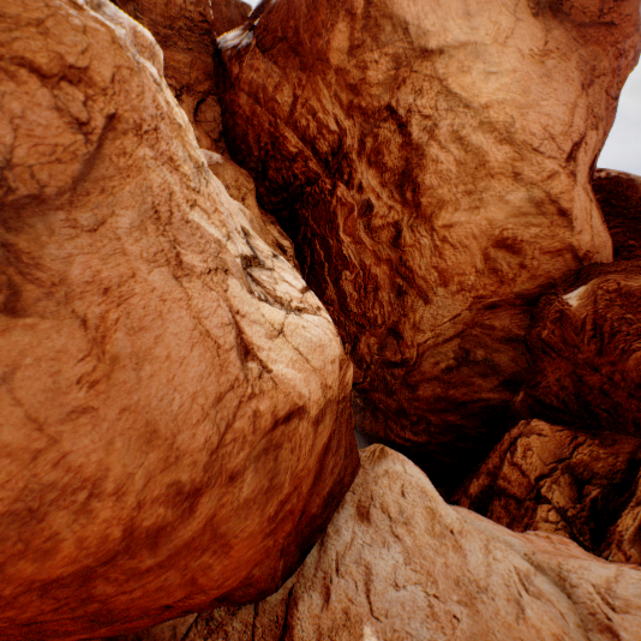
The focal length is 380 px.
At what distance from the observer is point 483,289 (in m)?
15.2

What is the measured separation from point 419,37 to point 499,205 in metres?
6.84

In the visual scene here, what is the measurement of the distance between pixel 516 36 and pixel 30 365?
17.8 m

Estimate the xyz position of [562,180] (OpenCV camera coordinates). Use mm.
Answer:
(9633, -5573, 14446)

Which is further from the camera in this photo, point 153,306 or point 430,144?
point 430,144

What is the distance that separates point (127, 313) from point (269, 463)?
9.98 feet

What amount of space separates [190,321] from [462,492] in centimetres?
1422

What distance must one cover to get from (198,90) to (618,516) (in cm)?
2325

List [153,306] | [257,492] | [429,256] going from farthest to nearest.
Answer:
[429,256], [257,492], [153,306]

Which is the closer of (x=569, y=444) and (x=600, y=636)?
(x=600, y=636)

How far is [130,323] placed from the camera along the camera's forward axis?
4.53m

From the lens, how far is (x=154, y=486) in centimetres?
444

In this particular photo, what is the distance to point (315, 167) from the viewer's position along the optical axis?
719 inches

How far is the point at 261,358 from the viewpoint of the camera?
6200mm

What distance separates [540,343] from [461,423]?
4.94 meters

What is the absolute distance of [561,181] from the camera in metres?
14.4

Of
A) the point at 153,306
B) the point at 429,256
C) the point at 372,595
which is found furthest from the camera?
the point at 429,256

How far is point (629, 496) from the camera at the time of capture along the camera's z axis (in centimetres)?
1026

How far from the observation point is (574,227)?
15.0 metres

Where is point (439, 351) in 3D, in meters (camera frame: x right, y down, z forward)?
(5.06, 1.25, 15.97)

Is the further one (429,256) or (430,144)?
(429,256)

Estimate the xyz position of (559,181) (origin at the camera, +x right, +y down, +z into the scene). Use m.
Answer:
(9.49, -5.50, 14.39)

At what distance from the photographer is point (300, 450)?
646 cm
